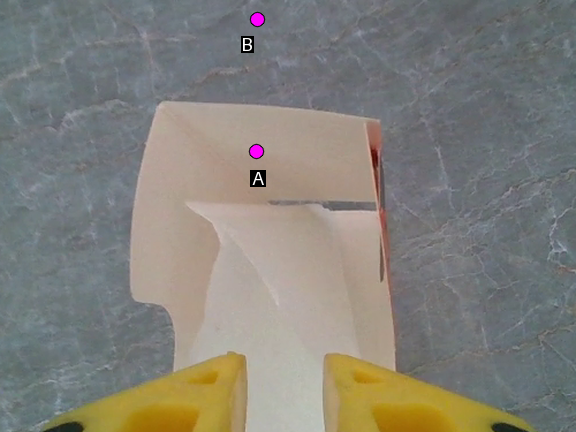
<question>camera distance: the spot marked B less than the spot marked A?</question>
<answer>nope</answer>
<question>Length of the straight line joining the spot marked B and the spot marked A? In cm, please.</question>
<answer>approximately 15.4 cm</answer>
